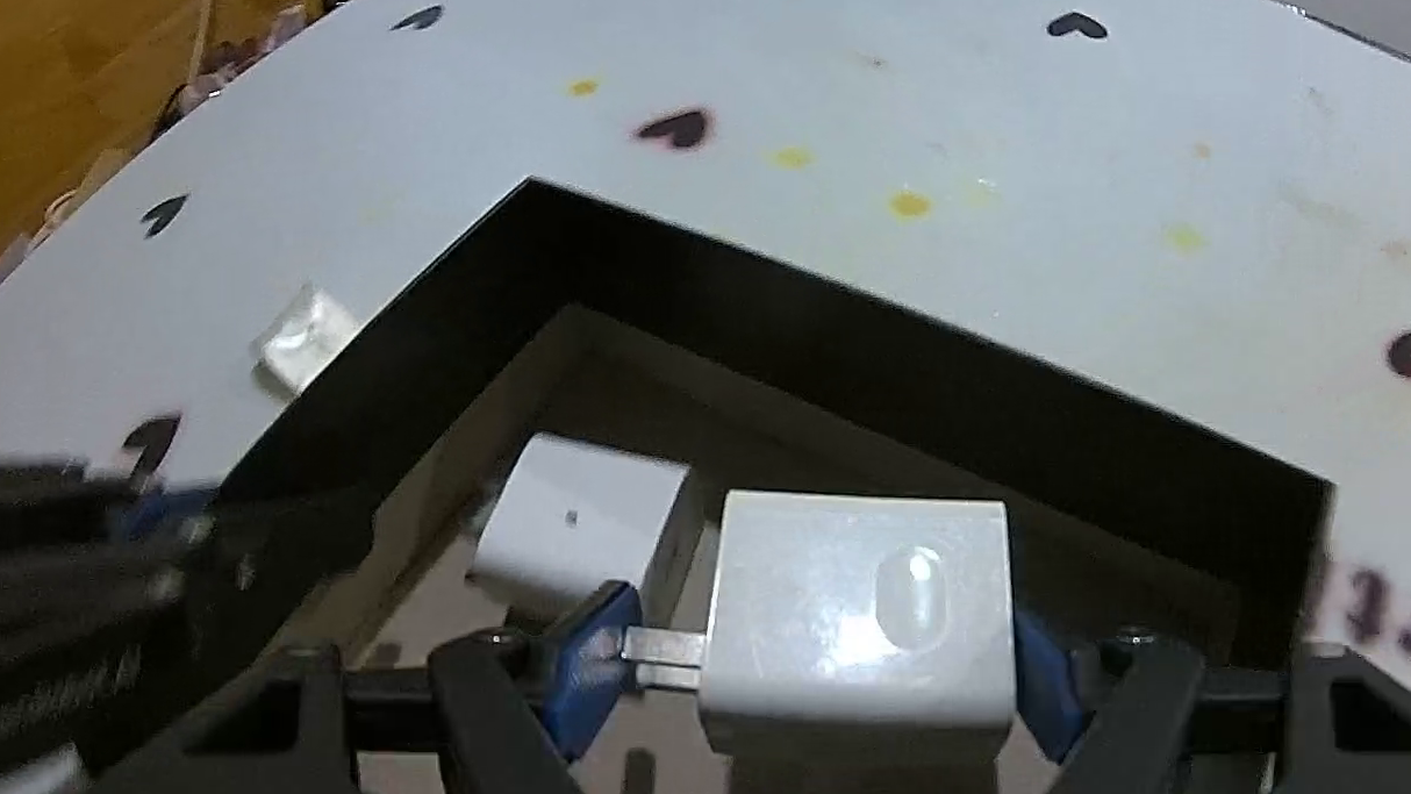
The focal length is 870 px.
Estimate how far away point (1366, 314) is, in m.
0.260
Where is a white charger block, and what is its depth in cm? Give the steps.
Location: (858, 632)
Edge pixels: (709, 623), (1011, 636)
Apparent size = sqrt((1011 - 709)**2 + (636 - 623)**2) = 302 px
Physical size ~ 4.4 cm
Depth = focal length * physical size / apparent size = 870 * 4.4 / 302 = 12.7 cm
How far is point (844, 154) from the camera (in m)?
0.318
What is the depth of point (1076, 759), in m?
0.068
